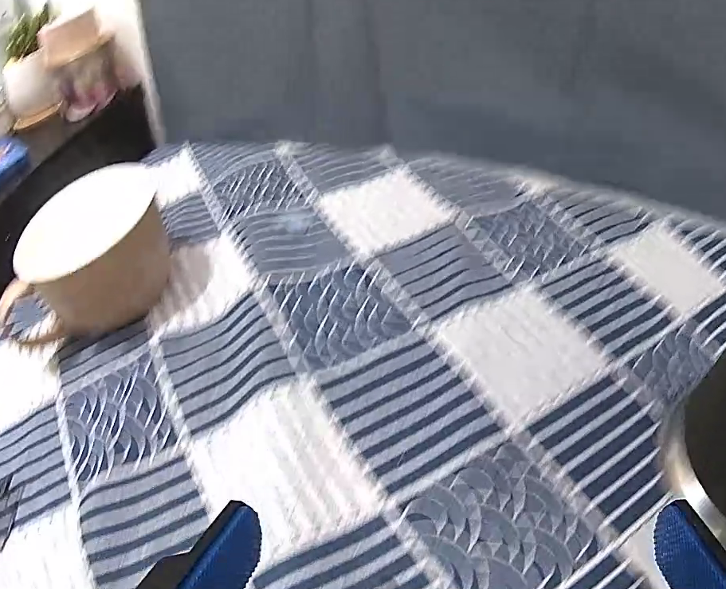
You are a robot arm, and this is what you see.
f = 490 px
Depth estimate for the point at column 428, row 224, please. Reply in plain English.
The point at column 428, row 224 is at a depth of 0.337 metres.
Depth estimate for the point at column 504, row 193, please. Reply in plain English.
The point at column 504, row 193 is at a depth of 0.362 metres.
Depth estimate for the point at column 211, row 586, please. Reply in plain English.
The point at column 211, row 586 is at a depth of 0.080 metres.
Depth estimate for the point at column 233, row 95, please. Reply in plain English.
The point at column 233, row 95 is at a depth of 0.406 metres.
Depth estimate for the point at column 508, row 10, please. Reply in plain English.
The point at column 508, row 10 is at a depth of 0.288 metres.
Depth estimate for the point at column 514, row 240, please. Reply in plain English.
The point at column 514, row 240 is at a depth of 0.323 metres.
